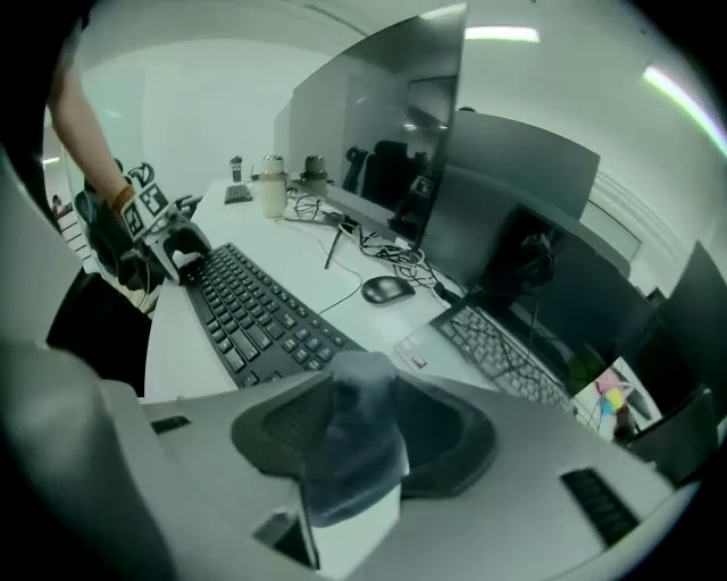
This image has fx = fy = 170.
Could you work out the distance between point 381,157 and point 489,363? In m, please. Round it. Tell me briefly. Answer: Straight-line distance, point 381,157 to point 489,363: 0.36 m.
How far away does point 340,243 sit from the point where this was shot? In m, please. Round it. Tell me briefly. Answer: The range from the camera to point 340,243 is 0.46 m.
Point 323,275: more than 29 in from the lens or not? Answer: No
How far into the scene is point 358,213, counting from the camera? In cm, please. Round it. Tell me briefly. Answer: The estimated depth of point 358,213 from the camera is 32 cm.
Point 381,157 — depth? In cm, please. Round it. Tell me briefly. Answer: From where the picture was taken, point 381,157 is about 23 cm away.
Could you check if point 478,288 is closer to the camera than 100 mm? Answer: No
